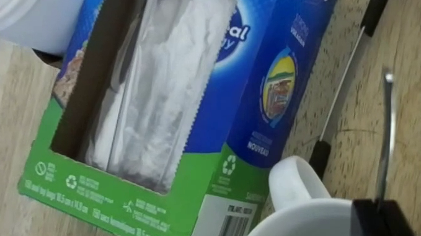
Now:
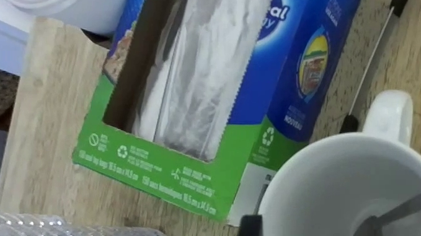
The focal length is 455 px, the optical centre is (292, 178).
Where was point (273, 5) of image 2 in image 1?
[232, 24]
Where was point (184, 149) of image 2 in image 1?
[140, 178]
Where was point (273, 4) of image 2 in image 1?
[232, 23]
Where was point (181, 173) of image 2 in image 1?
[134, 206]
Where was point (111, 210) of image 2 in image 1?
out of view
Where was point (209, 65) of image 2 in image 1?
[167, 88]
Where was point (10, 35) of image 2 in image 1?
out of view
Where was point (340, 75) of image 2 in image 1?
[309, 97]
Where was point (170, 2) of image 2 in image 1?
[126, 20]
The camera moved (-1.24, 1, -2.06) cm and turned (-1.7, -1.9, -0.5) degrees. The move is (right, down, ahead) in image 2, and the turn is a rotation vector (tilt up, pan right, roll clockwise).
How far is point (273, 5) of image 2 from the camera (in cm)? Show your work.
Match in image 1: (232, 24)
Lens distortion: small
Without the rotation = (232, 24) rotated by (1.7, 1.9, 0.5) degrees = (248, 9)
Parallax in x = 248 - 273 = -25 px
Pixels from centre = 248 - 292 = -44 px
Depth = (focal length × move right - pixels from centre × move ahead) / parallax = (455 × (-1.24) - (-44) × (-2.06)) / (-25) = (-564.2 - 90.64) / (-25) = -654.84 / (-25) = 26.2 cm
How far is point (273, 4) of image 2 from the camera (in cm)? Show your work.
Match in image 1: (232, 23)
Lens distortion: small
Without the rotation = (232, 23) rotated by (1.7, 1.9, 0.5) degrees = (248, 8)
Parallax in x = 248 - 273 = -25 px
Pixels from centre = 248 - 292 = -44 px
Depth = (focal length × move right - pixels from centre × move ahead) / parallax = (455 × (-1.24) - (-44) × (-2.06)) / (-25) = (-564.2 - 90.64) / (-25) = -654.84 / (-25) = 26.2 cm
